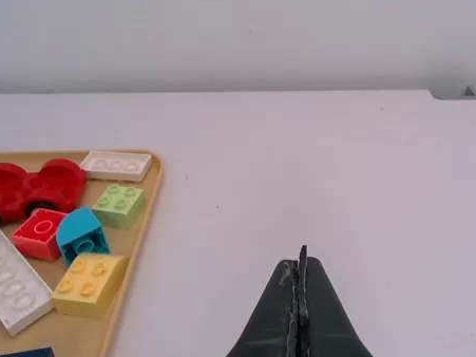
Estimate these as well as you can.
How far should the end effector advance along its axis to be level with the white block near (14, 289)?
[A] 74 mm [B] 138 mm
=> [B]
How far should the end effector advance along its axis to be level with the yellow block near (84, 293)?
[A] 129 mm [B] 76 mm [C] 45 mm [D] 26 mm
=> [A]
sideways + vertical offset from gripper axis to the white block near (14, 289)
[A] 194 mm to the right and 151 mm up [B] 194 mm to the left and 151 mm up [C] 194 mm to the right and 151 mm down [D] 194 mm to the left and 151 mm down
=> [D]
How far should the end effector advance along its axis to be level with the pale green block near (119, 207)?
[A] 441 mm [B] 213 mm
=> [B]
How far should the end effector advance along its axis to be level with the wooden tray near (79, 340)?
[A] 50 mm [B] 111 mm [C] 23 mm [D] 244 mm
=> [B]
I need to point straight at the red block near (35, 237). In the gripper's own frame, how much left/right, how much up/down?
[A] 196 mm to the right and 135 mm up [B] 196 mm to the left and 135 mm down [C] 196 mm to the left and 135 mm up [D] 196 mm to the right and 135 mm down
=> [B]
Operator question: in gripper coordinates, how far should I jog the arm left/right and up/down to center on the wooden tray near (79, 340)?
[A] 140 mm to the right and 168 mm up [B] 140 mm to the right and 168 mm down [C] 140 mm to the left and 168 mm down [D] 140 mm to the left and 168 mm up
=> [C]
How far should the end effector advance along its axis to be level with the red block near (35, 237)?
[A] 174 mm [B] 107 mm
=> [A]
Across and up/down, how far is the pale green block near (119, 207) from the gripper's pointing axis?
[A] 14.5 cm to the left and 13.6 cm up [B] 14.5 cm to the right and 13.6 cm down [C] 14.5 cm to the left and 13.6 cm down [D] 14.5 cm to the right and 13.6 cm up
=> [C]
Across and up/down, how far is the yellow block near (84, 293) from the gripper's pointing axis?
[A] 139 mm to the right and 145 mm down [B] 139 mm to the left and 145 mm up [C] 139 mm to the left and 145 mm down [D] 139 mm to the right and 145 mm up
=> [C]
